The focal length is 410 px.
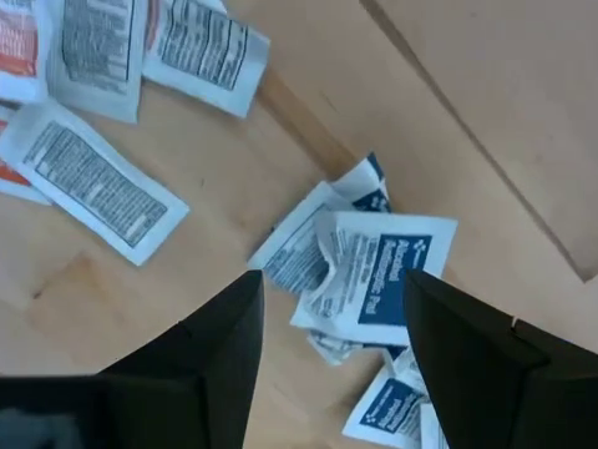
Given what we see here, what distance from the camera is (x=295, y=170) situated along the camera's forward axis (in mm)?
142

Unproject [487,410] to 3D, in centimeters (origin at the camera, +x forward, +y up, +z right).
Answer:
(6.8, -3.2, 3.2)

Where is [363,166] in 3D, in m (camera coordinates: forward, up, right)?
(0.131, 0.019, 0.021)

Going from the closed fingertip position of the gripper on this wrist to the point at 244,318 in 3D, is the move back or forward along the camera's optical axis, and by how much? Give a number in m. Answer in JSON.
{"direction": "back", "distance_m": 0.029}

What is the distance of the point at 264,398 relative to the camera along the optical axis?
180 millimetres

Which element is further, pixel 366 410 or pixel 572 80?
pixel 366 410

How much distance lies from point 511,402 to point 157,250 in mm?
129

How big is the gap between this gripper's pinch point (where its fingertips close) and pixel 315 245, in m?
0.04

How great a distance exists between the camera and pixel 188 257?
15.6cm

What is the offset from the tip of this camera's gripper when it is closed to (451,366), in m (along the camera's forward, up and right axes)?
(-0.029, -0.010, 0.018)

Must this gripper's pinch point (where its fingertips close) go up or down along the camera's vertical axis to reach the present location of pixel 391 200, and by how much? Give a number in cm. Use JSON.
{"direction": "up", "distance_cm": 2.7}

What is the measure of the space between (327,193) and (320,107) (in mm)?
29

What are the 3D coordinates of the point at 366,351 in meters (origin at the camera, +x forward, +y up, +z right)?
(0.169, -0.053, 0.028)

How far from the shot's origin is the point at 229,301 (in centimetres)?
8.4

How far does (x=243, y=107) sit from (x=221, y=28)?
0.080 feet

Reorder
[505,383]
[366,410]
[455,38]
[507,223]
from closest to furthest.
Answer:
[505,383] < [455,38] < [507,223] < [366,410]

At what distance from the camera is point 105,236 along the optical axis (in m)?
0.15

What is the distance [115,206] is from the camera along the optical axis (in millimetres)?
147

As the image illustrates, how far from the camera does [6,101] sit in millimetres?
134

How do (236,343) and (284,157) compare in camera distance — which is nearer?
(236,343)

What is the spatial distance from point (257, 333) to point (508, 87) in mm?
110

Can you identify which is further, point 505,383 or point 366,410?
point 366,410

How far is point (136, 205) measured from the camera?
14.7 cm

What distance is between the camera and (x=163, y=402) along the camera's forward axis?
46 millimetres

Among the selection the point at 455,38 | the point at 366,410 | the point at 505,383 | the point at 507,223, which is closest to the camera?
the point at 505,383

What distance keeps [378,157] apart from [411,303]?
58mm

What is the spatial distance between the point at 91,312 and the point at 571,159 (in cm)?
19.0
